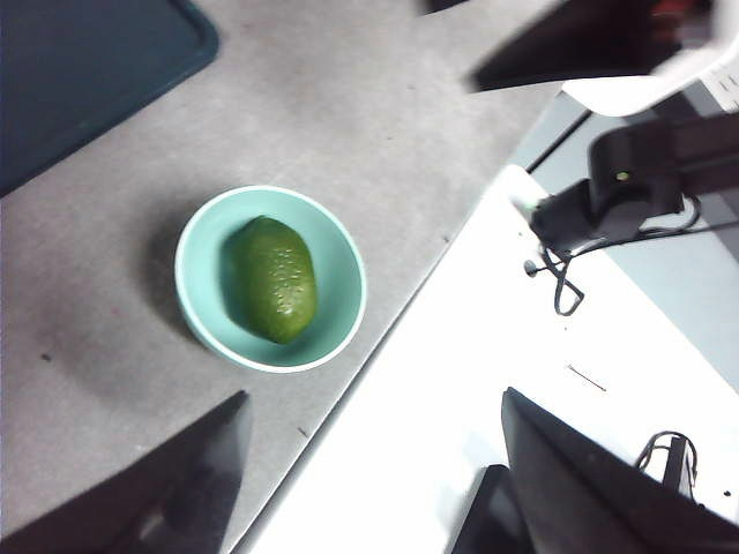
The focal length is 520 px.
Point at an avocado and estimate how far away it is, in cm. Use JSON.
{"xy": [269, 279], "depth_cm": 32.6}
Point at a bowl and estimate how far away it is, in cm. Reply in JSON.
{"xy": [188, 248], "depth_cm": 31.6}
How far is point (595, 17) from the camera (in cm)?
21.3
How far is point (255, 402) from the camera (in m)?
0.349
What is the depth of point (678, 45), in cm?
22.3
